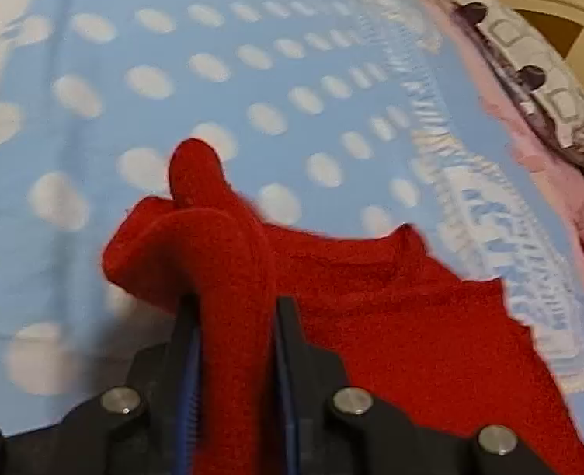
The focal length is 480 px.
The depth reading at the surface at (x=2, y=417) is 5.2 inches.
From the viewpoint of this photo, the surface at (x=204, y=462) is 3.6 inches away.
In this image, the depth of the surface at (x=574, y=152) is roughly 40.0 inches.
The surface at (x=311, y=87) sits 15.1 inches from the camera.
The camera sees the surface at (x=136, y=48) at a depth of 10.7 inches.
